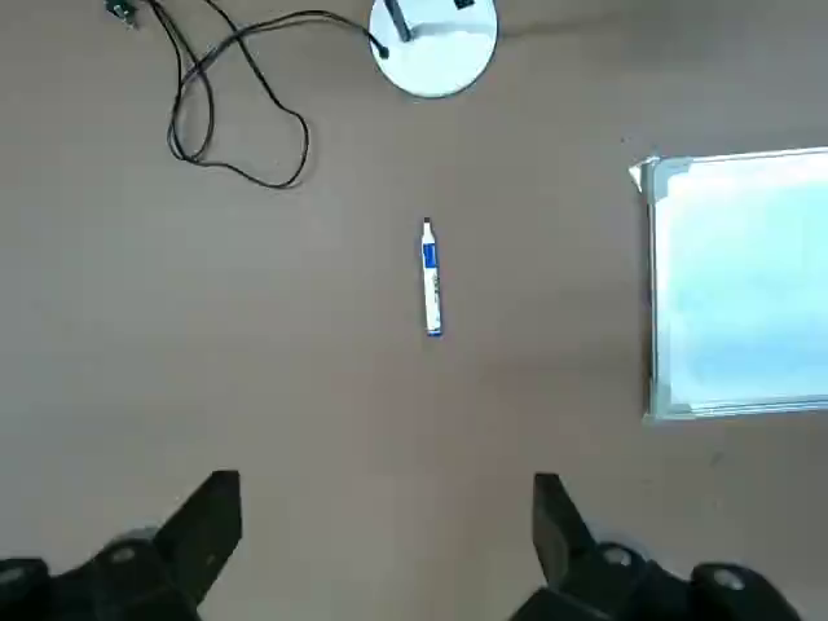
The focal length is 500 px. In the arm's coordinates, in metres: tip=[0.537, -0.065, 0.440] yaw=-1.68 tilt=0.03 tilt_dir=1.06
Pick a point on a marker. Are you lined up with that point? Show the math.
Marker: pixel (430, 245)
Spot straight below the gripper: (427, 318)
Offset right in the image ≈ 0.004 m
Offset up in the image ≈ 0.086 m
Image right, in the arm's axes = (cos(yaw), sin(yaw)) = (cos(-1.68), sin(-1.68)) = (-0.109, -0.994)
Image up, in the arm's axes = (-sin(yaw), cos(yaw)) = (0.994, -0.109)
Move = offset right × image right + offset up × image up = 0.004 × (-0.109, -0.994) + 0.086 × (0.994, -0.109) = (0.085, -0.013) m
Goal = tip + move = (0.537, -0.065) + (0.085, -0.013) = (0.622, -0.078) m
Distance to move = √(0.085² + (-0.013)²) = 0.086 m
Lined up (within 0.02 m)? 0.086 ≥ 0.02, so no
